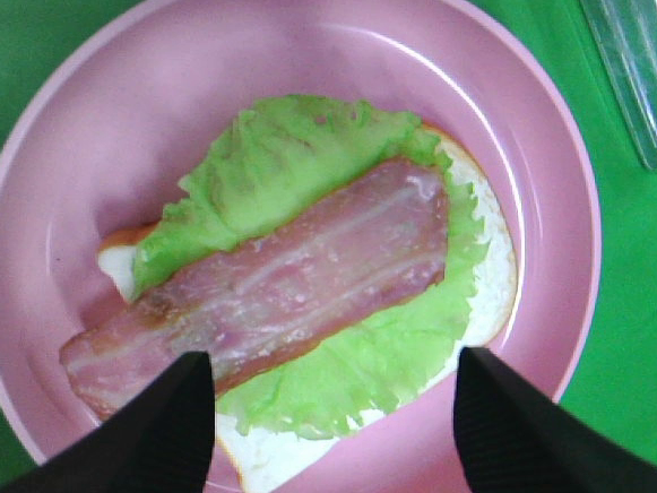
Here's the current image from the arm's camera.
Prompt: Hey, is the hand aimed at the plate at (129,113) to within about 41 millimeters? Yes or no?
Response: no

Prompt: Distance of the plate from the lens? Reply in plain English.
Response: It's 178 millimeters away.

